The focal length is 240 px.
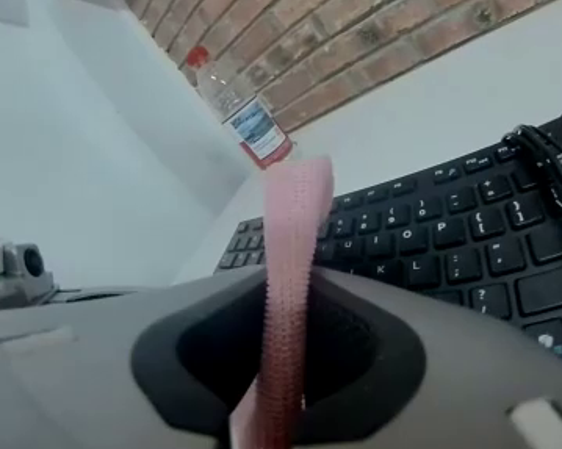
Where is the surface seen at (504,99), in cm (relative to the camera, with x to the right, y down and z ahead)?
(20.6, -9.8, 14.3)

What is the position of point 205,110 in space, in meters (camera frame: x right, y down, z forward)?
(-0.203, -0.291, 0.555)

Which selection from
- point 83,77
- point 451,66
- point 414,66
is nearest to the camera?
point 451,66

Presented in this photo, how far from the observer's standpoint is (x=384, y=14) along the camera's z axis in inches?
10.03

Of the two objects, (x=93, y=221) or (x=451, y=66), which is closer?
(x=451, y=66)

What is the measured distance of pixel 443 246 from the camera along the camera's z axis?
10.6 cm

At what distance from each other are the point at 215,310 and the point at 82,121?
54.3cm

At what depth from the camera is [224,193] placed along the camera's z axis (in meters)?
0.59

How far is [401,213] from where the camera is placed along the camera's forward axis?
134mm

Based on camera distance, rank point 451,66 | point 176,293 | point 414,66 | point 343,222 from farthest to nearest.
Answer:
point 414,66 > point 451,66 > point 343,222 > point 176,293

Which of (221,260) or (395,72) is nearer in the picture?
(221,260)

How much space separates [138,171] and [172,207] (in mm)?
109

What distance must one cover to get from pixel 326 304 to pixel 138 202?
499 millimetres

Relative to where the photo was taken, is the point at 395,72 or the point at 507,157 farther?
the point at 395,72

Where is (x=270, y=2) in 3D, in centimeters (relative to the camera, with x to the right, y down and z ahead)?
(-2.4, -38.7, 29.8)

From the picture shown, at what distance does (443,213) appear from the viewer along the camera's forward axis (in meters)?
0.12

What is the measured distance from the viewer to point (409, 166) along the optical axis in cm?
19.2

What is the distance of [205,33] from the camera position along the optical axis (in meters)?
0.39

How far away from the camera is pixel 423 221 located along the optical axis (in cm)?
12.2

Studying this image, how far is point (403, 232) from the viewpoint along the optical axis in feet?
0.42

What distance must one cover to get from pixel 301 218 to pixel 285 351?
0.175 feet

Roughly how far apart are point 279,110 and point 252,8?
0.732 feet

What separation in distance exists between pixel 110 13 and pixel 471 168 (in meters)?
0.78
